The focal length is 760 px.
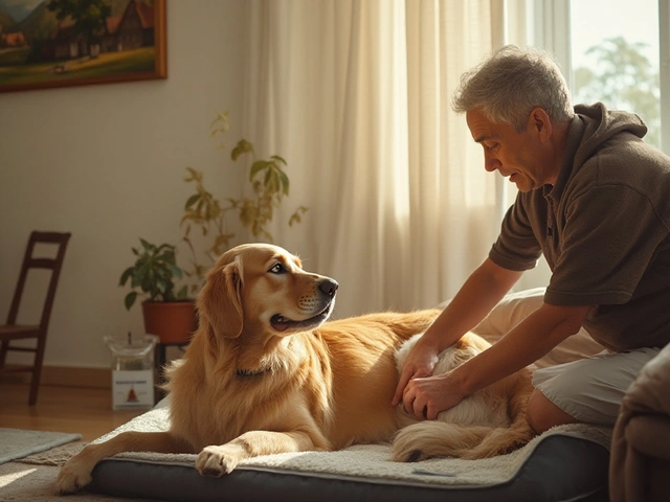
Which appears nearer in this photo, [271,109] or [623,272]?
[623,272]

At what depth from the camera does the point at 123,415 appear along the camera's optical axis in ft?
11.1

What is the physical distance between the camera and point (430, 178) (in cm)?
340

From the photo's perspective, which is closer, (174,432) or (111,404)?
(174,432)

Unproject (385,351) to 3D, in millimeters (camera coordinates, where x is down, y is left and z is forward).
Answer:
(305, -153, 2305)

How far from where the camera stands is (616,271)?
5.30ft

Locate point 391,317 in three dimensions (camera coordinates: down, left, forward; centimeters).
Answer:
(22, -18, 247)

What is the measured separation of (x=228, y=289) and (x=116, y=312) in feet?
8.02

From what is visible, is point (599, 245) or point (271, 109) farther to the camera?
point (271, 109)

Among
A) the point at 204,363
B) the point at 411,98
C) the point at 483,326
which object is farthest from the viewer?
the point at 411,98

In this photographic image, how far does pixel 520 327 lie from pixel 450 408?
1.13ft

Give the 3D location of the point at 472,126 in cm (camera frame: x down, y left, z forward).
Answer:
(-32, -35, 193)

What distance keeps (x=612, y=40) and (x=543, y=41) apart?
0.29 m

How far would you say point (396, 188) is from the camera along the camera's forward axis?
355 cm

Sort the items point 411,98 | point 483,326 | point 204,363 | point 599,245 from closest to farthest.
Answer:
point 599,245 → point 204,363 → point 483,326 → point 411,98

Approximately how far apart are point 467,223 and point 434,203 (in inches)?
6.7

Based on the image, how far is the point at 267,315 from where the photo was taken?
198 cm

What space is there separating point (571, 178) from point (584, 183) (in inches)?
3.2

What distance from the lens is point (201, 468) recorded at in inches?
66.5

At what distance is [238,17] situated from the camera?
3930mm

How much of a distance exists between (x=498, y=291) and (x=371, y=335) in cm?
41

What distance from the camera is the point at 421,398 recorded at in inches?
79.9

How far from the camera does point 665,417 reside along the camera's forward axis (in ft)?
4.42
